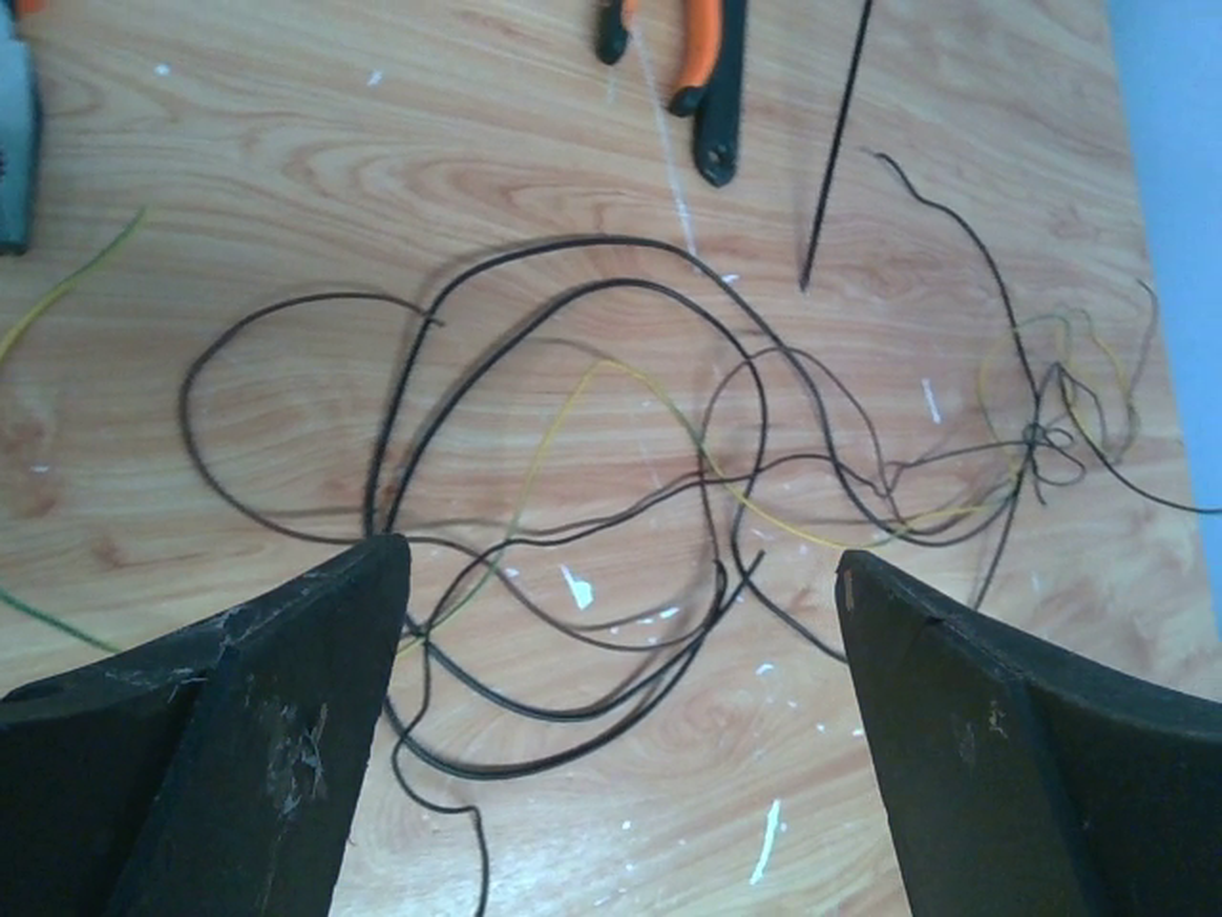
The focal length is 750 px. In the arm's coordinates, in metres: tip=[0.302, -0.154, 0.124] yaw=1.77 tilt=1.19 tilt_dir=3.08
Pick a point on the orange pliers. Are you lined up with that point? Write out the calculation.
Orange pliers: at (701, 52)
Going straight down, the gripper lands at: (430, 586)
Offset right in the picture ≈ 0.093 m
Offset up in the picture ≈ 0.236 m
Picture right, in the arm's axes = (cos(yaw), sin(yaw)) = (cos(1.77), sin(1.77)) = (-0.198, 0.980)
Picture up, in the arm's axes = (-sin(yaw), cos(yaw)) = (-0.980, -0.198)
Move = offset right · picture right + offset up · picture up = 0.093 · (-0.198, 0.980) + 0.236 · (-0.980, -0.198) = (-0.250, 0.044) m
Target = tip + move = (0.302, -0.154) + (-0.250, 0.044) = (0.052, -0.110) m
Length of the move = √((-0.250)² + 0.044²) = 0.254 m
Lined up (within 0.02 m)? 0.254 ≥ 0.02, so no
